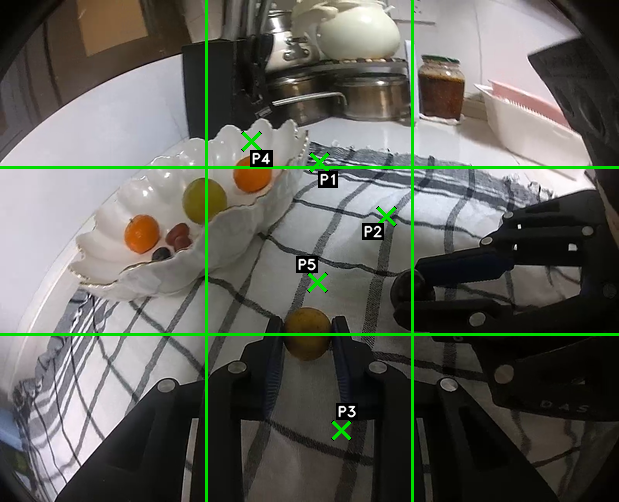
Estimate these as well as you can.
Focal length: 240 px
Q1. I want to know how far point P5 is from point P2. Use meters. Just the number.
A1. 0.089

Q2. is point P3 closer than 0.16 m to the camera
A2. yes

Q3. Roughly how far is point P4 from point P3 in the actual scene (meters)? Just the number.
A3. 0.317

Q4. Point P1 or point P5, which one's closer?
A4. point P5

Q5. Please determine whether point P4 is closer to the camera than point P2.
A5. no

